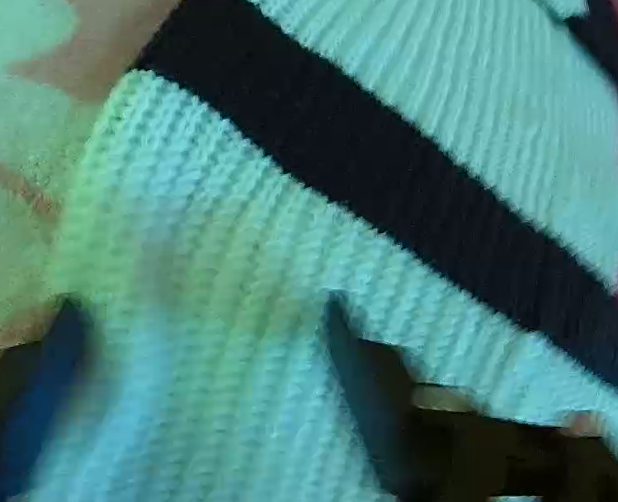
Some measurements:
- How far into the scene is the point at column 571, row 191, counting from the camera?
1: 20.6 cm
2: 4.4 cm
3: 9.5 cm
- 1
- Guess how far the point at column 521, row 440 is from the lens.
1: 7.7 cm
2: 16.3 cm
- 1
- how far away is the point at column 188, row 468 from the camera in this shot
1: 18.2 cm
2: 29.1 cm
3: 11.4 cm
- 3
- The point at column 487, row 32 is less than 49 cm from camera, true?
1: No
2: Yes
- 2
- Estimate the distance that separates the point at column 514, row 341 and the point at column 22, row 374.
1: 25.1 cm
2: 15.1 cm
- 2
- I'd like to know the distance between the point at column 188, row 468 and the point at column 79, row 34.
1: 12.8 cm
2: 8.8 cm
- 1
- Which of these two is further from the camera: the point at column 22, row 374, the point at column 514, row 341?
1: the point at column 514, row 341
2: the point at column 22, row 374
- 1
